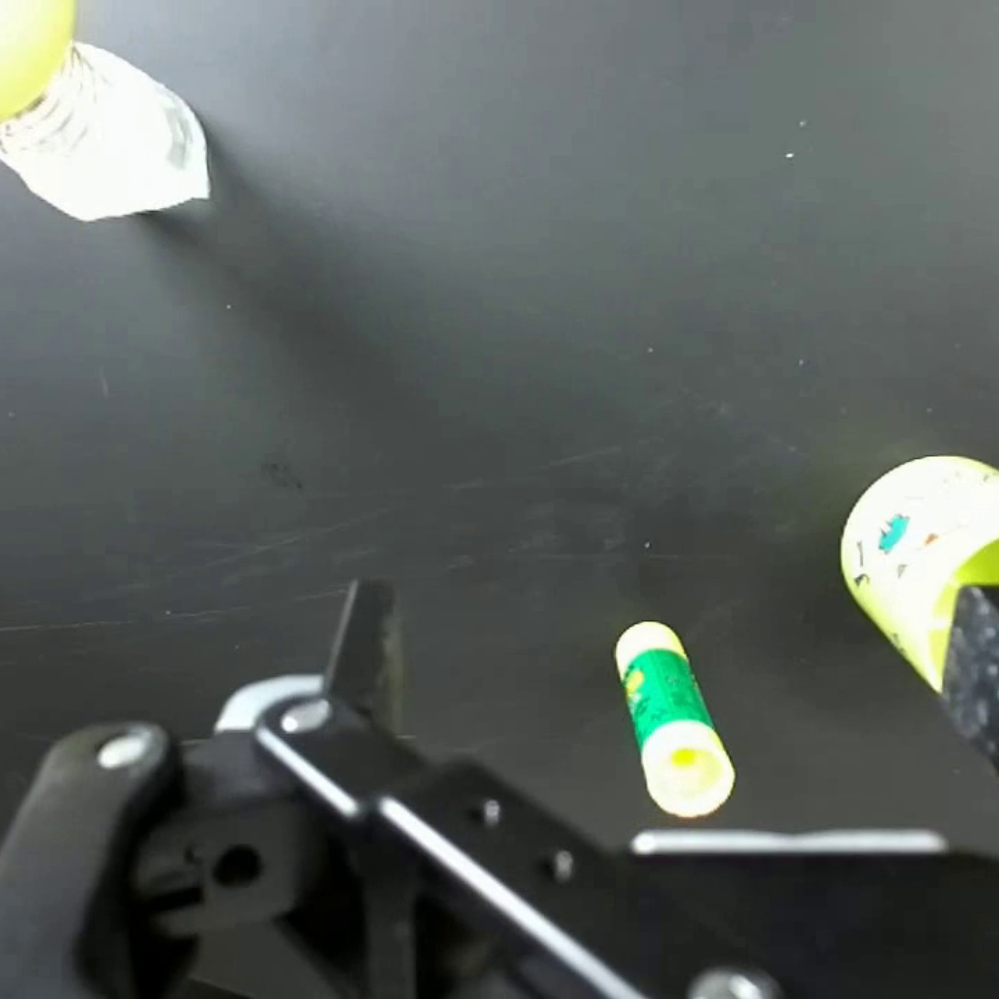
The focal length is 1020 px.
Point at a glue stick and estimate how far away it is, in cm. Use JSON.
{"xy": [665, 695], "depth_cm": 40.2}
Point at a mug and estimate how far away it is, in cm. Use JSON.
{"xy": [908, 534], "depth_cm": 40.1}
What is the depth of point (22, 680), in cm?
48.8
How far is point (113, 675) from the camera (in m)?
0.486
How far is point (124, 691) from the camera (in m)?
0.489
